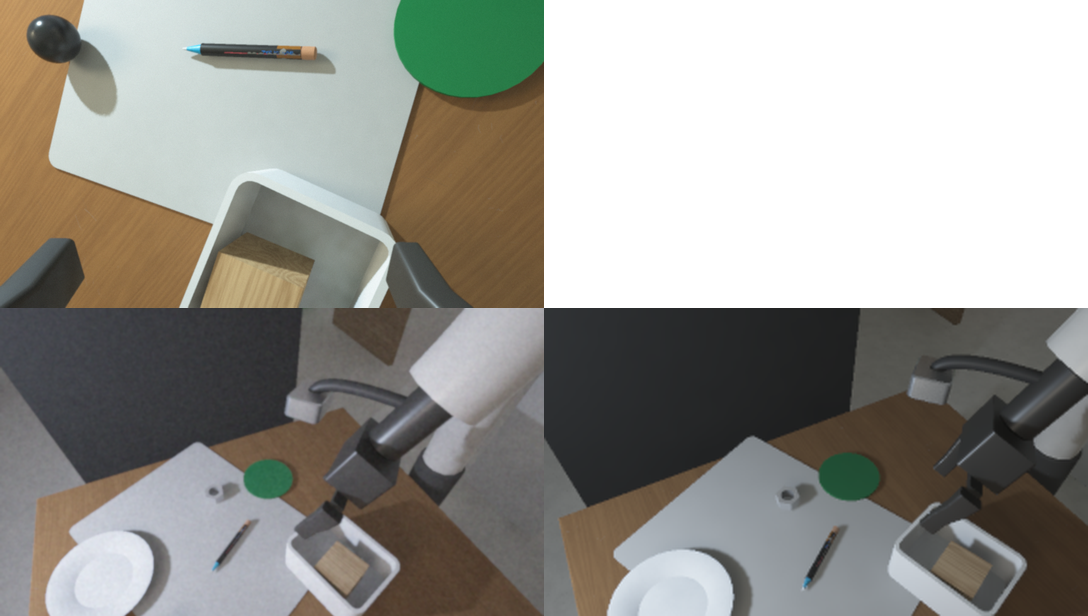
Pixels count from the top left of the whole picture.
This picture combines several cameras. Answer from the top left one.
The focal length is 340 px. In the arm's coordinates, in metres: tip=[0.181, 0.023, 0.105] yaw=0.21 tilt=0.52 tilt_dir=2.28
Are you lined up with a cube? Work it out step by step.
Cube: at (257, 275)
Spot straight below the gripper: (301, 204)
Gap right in the image ≈ -0.017 m
Gap up in the image ≈ -0.036 m
Image right, in the arm's axes = (cos(yaw), sin(yaw)) = (cos(0.21), sin(0.21)) = (0.978, 0.208)
Image up, in the arm's axes = (-sin(yaw), cos(yaw)) = (-0.208, 0.978)
Move = gap right × image right + gap up × image up = -0.017 × (0.978, 0.208) + (-0.036) × (-0.208, 0.978) = (-0.009, -0.039) m
Goal = tip + move = (0.181, 0.023) + (-0.009, -0.039) = (0.172, -0.016) m
Distance to move = √((-0.009)² + (-0.039)²) = 0.040 m
Lined up (within 0.02 m)? 0.040 ≥ 0.02, so no
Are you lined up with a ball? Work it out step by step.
Ball: at (53, 38)
Spot straight below the gripper: (301, 204)
Gap right in the image ≈ -0.201 m
Gap up in the image ≈ 0.128 m
Image right, in the arm's axes = (cos(yaw), sin(yaw)) = (cos(0.21), sin(0.21)) = (0.978, 0.208)
Image up, in the arm's axes = (-sin(yaw), cos(yaw)) = (-0.208, 0.978)
Move = gap right × image right + gap up × image up = -0.201 × (0.978, 0.208) + 0.128 × (-0.208, 0.978) = (-0.223, 0.083) m
Goal = tip + move = (0.181, 0.023) + (-0.223, 0.083) = (-0.042, 0.106) m
Distance to move = √((-0.223)² + 0.083²) = 0.238 m
Lined up (within 0.02 m)? 0.238 ≥ 0.02, so no
